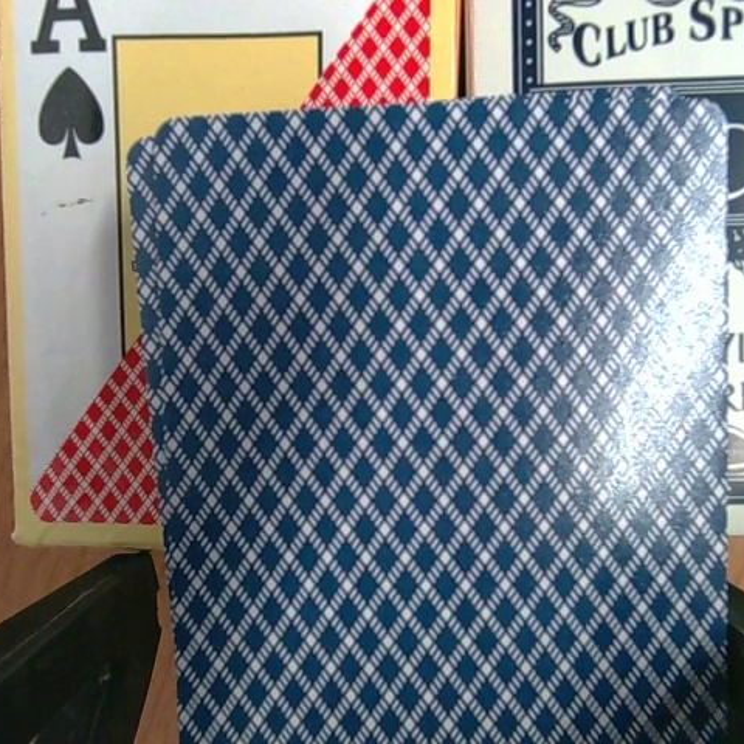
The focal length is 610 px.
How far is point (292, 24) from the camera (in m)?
0.081
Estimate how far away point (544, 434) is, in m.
0.066
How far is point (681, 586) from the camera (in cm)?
6.6
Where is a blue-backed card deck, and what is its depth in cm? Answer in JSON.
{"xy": [436, 326], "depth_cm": 6.5}
